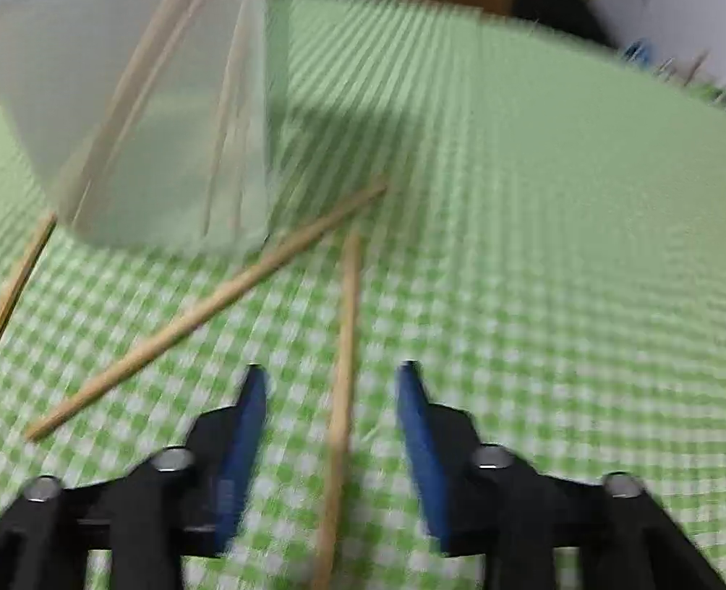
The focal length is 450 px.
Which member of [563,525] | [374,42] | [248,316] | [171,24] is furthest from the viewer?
[374,42]

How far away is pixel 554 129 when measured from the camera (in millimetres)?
326

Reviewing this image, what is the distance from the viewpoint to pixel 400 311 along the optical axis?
0.218 meters

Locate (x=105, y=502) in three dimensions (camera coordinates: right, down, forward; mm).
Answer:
(-46, 40, 66)

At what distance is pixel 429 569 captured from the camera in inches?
5.89

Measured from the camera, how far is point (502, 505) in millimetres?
67

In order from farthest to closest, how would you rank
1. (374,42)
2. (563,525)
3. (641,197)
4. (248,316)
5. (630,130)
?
(374,42)
(630,130)
(641,197)
(248,316)
(563,525)

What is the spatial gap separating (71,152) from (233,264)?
0.102m

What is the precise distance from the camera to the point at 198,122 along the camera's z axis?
6.31 inches

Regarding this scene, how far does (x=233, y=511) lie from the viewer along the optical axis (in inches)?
2.75

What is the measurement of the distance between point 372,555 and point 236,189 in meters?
0.167

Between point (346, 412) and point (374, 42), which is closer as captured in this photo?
point (346, 412)

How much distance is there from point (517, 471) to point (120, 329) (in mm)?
194

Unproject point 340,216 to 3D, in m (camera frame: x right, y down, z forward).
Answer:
(-0.012, -0.044, 0.248)

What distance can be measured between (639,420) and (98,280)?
0.965 feet

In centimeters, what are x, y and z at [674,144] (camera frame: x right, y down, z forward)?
(31.2, -13.9, 34.4)

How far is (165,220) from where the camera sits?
208 millimetres

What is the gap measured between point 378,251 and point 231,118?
108mm

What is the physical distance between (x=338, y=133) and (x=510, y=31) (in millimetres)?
322

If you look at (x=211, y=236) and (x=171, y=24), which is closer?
(x=171, y=24)

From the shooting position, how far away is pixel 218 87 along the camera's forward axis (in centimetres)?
14.7

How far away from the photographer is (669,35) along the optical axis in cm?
107.4

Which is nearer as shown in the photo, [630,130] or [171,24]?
[171,24]
